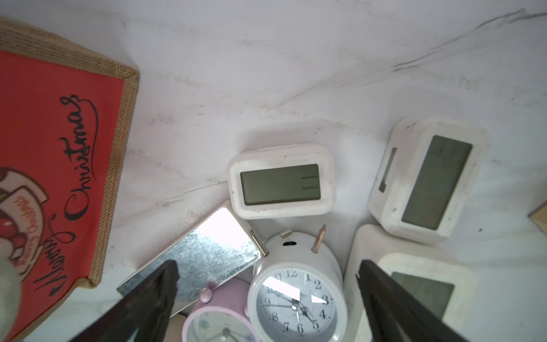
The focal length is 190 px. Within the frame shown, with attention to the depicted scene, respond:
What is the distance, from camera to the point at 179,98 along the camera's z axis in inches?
7.44

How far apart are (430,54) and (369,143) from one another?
7.9 cm

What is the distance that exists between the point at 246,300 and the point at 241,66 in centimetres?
21.2

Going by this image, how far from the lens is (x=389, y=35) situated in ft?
0.511

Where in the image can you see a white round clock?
(296, 296)

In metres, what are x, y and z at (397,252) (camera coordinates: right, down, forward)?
(0.093, 0.059, 0.137)

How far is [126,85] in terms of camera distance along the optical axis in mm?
188

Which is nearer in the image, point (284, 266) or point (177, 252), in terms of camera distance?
point (284, 266)

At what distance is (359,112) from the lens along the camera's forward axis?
16.9cm

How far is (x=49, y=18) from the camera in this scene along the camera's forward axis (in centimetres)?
19.3

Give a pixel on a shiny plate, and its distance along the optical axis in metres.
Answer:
(200,252), 0.186 metres

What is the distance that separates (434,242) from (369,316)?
0.348 ft

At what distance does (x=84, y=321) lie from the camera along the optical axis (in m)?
0.254

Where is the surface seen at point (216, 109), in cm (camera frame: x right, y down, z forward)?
(-4.9, -5.0, 18.6)

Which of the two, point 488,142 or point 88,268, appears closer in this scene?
point 488,142

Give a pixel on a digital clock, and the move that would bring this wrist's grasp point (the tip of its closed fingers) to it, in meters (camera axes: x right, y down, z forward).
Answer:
(280, 180), offset (0.011, -0.038, 0.064)

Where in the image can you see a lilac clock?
[219,323]

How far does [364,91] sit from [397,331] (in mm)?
154

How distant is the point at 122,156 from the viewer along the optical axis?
20.6cm

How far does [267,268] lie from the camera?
6.21 inches

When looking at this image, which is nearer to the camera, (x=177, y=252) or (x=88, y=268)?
(x=177, y=252)
